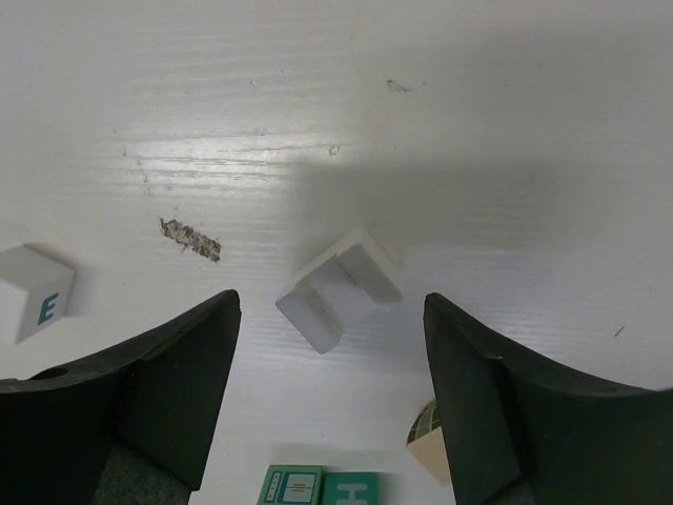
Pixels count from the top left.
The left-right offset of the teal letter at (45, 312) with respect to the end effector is 13.4 cm left.
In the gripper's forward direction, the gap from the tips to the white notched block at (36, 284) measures 2.1 cm.
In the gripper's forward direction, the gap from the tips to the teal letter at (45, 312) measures 1.8 cm.
